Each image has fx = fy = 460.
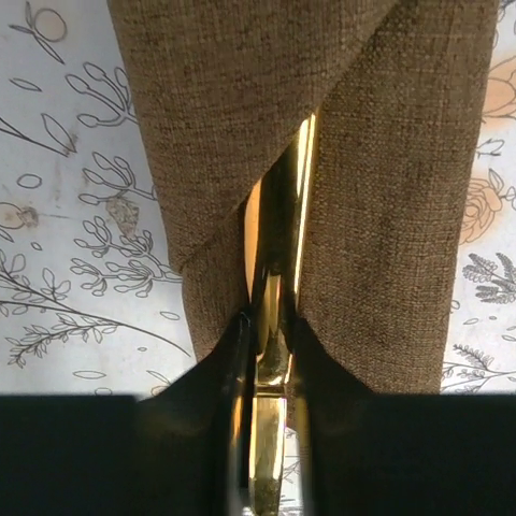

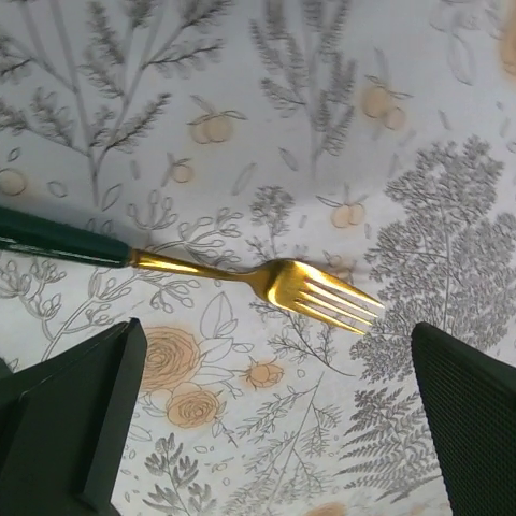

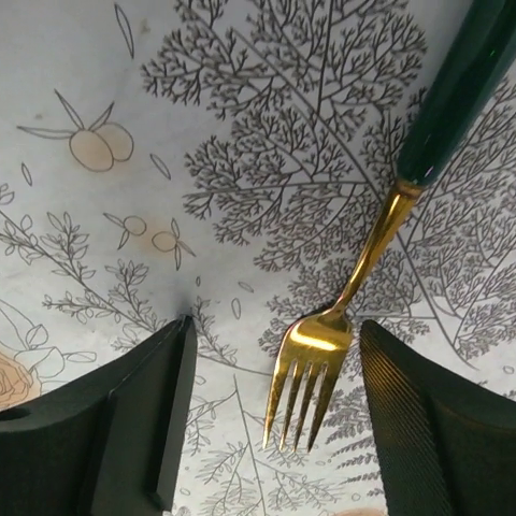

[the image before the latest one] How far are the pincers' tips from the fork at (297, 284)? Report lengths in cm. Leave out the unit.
5.7
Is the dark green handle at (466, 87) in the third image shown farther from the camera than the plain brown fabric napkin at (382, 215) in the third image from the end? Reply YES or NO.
NO
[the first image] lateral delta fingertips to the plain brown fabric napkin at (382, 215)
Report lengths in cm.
2.9 right
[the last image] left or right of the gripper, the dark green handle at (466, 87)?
right
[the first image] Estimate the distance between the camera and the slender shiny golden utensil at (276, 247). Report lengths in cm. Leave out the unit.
11.8
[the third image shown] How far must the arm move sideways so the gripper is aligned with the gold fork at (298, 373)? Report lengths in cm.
0.8 right
